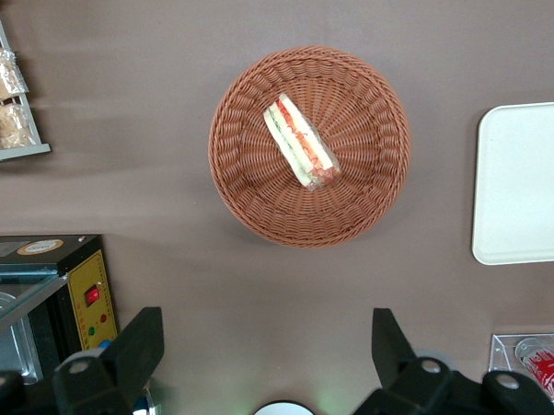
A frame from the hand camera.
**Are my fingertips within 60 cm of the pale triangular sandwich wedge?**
yep

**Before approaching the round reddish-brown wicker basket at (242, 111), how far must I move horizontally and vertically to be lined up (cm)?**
left: 6.8 cm, then up: 11.9 cm

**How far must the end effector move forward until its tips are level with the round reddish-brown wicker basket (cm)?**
39.9 cm

